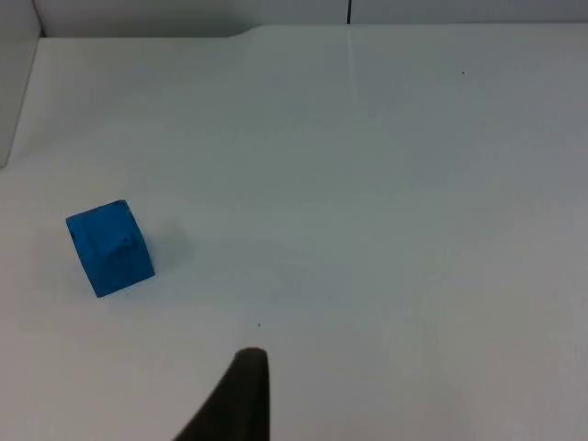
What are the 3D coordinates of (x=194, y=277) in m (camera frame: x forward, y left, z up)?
(0.474, 0.084, -0.034)

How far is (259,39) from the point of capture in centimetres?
70.9

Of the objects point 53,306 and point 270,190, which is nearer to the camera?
point 53,306

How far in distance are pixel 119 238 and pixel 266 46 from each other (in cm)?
37.0

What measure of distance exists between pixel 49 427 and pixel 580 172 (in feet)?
1.694

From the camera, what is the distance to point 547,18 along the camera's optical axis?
0.736m

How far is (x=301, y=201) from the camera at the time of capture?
0.530 meters

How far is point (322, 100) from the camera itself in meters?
0.629

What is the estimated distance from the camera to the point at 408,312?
1.479ft

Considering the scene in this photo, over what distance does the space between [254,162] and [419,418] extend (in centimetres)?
29.3

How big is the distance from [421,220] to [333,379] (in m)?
0.180

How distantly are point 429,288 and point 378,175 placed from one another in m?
0.137

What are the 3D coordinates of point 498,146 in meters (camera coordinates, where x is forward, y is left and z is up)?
(0.577, -0.210, 0.092)

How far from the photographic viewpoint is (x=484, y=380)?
41.4 centimetres

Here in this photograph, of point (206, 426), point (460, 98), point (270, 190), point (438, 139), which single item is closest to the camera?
point (206, 426)

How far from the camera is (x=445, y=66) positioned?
66.9 centimetres

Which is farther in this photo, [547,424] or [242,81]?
[242,81]

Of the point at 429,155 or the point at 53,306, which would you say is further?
the point at 429,155

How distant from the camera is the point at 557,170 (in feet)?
1.822

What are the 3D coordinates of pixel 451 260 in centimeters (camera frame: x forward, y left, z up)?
(48.5, -13.7, -2.1)

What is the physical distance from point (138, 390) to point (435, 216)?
0.974 feet

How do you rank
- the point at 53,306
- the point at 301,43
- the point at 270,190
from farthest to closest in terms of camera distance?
the point at 301,43, the point at 270,190, the point at 53,306

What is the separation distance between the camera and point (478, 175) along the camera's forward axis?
551 millimetres
